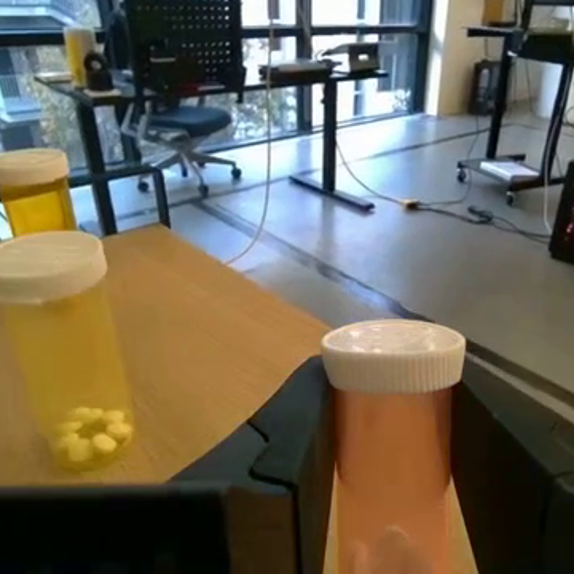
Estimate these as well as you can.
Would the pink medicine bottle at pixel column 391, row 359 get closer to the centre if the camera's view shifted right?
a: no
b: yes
b
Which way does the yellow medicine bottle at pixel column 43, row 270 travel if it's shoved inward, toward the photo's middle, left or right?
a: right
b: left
a
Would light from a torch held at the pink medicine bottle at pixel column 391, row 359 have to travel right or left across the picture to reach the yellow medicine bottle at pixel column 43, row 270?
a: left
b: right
a
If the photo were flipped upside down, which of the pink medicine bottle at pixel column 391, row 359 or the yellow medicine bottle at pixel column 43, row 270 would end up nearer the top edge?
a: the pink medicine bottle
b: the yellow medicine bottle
a
